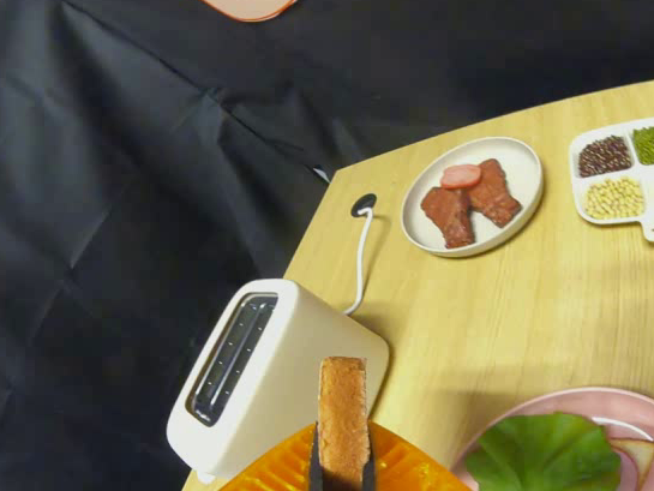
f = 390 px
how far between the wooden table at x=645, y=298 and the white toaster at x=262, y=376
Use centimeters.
About 34.1 centimeters
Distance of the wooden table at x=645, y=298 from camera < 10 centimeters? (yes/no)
No
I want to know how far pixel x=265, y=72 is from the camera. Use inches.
About 36.5 inches
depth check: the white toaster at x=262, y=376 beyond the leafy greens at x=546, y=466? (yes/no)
Yes
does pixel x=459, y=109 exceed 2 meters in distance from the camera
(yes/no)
No
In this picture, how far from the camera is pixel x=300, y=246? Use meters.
About 0.778 meters
